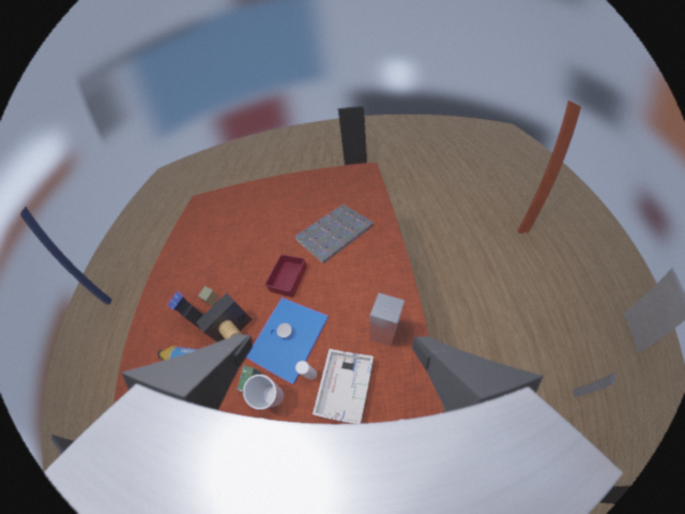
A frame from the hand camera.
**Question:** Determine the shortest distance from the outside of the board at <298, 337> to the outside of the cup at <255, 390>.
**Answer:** approximately 0.9 inches

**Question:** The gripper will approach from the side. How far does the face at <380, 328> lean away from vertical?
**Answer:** approximately 0 degrees

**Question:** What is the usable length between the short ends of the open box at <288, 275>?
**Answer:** approximately 4.5 inches

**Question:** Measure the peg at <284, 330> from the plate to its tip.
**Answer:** approximately 0.9 inches

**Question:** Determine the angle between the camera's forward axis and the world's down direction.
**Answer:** approximately 39 degrees

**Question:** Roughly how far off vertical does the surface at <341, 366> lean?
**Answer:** approximately 90 degrees

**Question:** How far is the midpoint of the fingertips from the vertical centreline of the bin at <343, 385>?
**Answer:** approximately 1.7 inches

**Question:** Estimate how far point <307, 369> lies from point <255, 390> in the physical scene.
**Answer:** approximately 6.0 inches

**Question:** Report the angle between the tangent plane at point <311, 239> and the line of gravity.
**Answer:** approximately 90 degrees

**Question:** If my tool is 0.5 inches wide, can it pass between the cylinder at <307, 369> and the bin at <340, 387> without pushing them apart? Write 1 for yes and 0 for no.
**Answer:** 1

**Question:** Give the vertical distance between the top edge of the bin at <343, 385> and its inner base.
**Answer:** approximately 1.3 inches

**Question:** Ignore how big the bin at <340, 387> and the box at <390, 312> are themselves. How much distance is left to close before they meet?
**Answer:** approximately 1.8 inches

